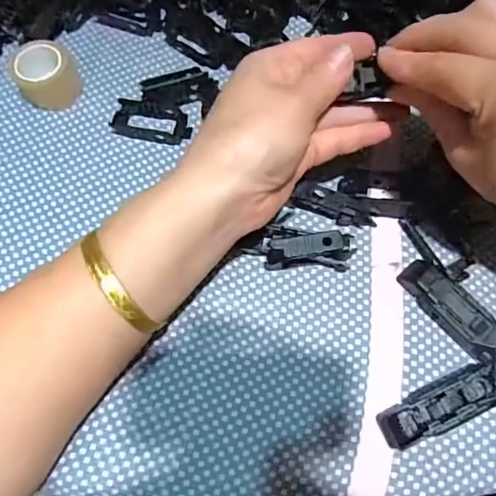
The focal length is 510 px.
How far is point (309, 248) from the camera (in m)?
0.28
